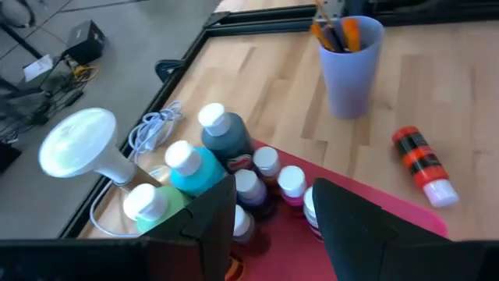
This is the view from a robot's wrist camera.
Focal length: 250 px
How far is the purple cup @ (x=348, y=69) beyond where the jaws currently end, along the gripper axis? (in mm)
Approximately 224 mm
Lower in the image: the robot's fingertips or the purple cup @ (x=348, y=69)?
The robot's fingertips
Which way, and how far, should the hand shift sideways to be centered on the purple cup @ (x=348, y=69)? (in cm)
10.8 cm to the right
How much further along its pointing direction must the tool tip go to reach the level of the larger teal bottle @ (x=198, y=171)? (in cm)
Approximately 12.2 cm
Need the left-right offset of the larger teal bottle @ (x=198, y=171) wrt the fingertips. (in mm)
62 mm to the left
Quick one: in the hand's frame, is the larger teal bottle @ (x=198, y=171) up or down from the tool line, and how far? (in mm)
53 mm down
